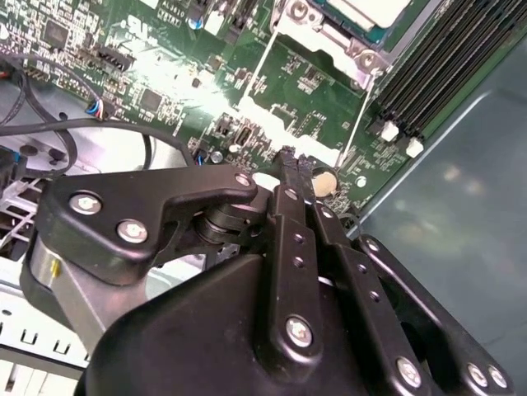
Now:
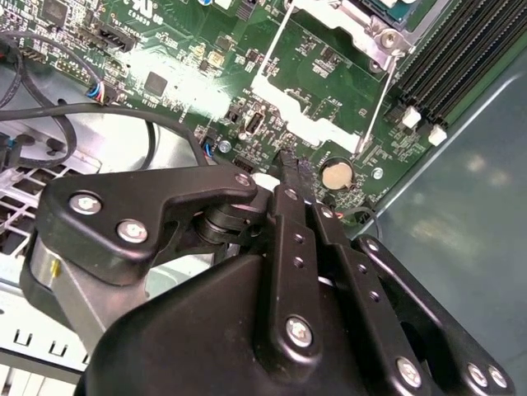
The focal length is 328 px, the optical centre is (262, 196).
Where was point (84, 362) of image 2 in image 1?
[85, 360]
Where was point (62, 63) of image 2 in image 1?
[64, 80]
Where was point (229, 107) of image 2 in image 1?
[220, 121]
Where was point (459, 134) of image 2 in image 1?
[435, 147]
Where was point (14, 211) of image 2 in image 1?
[19, 220]
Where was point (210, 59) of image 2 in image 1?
[201, 77]
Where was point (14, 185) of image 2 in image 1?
[19, 195]
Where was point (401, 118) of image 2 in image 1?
[381, 131]
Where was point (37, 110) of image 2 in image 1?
[40, 125]
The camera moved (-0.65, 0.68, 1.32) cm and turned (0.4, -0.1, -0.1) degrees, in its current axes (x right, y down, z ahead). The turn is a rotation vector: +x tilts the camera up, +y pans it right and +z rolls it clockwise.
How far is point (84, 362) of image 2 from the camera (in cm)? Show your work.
Match in image 1: (85, 360)
Lens distortion: small
With the camera's turn undone = (85, 360) rotated by (-0.4, 0.1, 0.1) degrees = (85, 362)
Disparity in x = 85 − 84 = 1 px, too small to triangulate
Depth ≈ 19.3 cm
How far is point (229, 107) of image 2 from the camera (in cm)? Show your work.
Match in image 1: (220, 121)
Lens distortion: small
With the camera's turn undone = (220, 121) rotated by (-0.4, 0.1, 0.1) degrees = (221, 123)
Disparity in y = 123 − 107 = 16 px
Pixels from centre = 123 − 196 = -73 px
Depth = (focal length × move down − pixels from centre × move ahead) ÷ disparity = (328 × 0.68 − (-73) × 1.32) ÷ 16 = (223.04 − (-96.36)) ÷ 16 = 319.4 ÷ 16 = 20.0 cm
